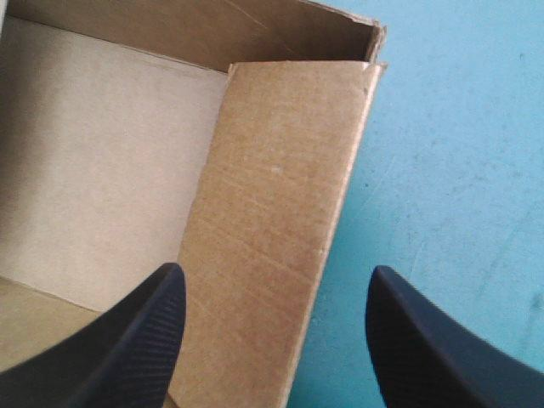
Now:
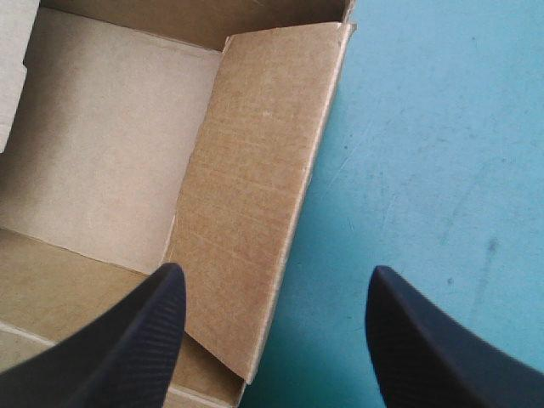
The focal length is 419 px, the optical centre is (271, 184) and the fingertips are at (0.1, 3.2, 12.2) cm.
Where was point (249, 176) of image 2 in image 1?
[256, 244]
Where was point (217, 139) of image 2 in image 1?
[220, 190]
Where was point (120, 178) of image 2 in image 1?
[110, 218]
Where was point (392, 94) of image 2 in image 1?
[421, 123]
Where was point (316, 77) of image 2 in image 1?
[336, 133]
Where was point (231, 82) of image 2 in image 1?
[235, 122]
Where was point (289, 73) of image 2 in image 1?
[302, 122]
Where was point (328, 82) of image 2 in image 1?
[351, 141]
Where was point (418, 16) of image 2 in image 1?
[455, 27]
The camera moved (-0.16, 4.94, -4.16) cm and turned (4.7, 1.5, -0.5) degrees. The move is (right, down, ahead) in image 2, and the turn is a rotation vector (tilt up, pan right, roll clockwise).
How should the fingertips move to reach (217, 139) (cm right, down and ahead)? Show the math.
In image 1: (220, 190)
Lens distortion: small
With the camera's turn undone = (220, 190) rotated by (-4.7, -1.5, 0.5) degrees = (208, 224)
Disparity in y = 224 - 139 = 85 px
Pixels from centre = 224 - 184 = 40 px
Depth = (focal length × move down - pixels from centre × move ahead) / disparity = (419 × 4.94 - 40 × (-4.16)) / 85 = (2069.86 - (-166.4)) / 85 = 2236.26 / 85 = 26.3 cm
Right of the camera = (x - centre x) × depth / focal length = (217 - 271) × 26.3 / 419 = -3.4 cm
Down from the camera = (y - centre y) × depth / focal length = (139 - 184) × 26.3 / 419 = -2.8 cm
Offset = (right, down, depth) - fingertips = (-3.4, -2.8, 26.3) - (0.1, 3.2, 12.2) = (-3.5, -6.0, 14.1) cm
Would the fingertips close on that exact spot? no
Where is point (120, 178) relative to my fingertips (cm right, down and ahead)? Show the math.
In image 1: (110, 218)
Lens distortion: small
With the camera's turn undone = (110, 218) rotated by (-4.7, -1.5, 0.5) degrees = (95, 252)
Disparity in y = 252 - 178 = 74 px
Pixels from centre = 252 - 184 = 68 px
Depth = (focal length × move down - pixels from centre × move ahead) / disparity = (419 × 4.94 - 68 × (-4.16)) / 74 = (2069.86 - (-282.88)) / 74 = 2352.74 / 74 = 31.8 cm
Right of the camera = (x - centre x) × depth / focal length = (120 - 271) × 31.8 / 419 = -11.5 cm
Down from the camera = (y - centre y) × depth / focal length = (178 - 184) × 31.8 / 419 = -0.5 cm
Offset = (right, down, depth) - fingertips = (-11.5, -0.5, 31.8) - (0.1, 3.2, 12.2) = (-11.6, -3.7, 19.6) cm
Would the fingertips close on that exact spot? no
